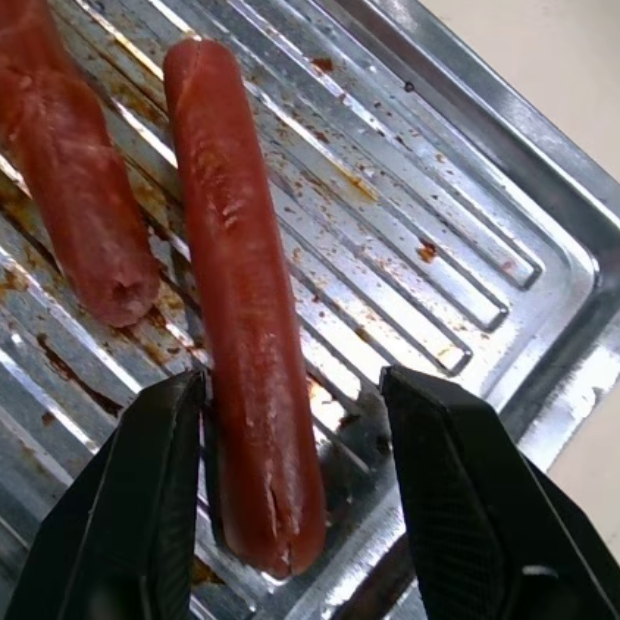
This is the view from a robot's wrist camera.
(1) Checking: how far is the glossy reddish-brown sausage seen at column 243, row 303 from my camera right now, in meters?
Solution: 0.101 m or so.
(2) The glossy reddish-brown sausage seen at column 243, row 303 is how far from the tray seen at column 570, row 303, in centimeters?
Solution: That's roughly 7.9 cm.
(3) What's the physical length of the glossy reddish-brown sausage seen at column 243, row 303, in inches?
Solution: I'd put the glossy reddish-brown sausage seen at column 243, row 303 at 4.0 in.
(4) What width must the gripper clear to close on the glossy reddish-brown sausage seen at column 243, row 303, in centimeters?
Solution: About 1.7 cm across.
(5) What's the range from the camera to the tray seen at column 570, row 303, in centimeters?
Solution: Roughly 13.1 cm from the viewpoint.
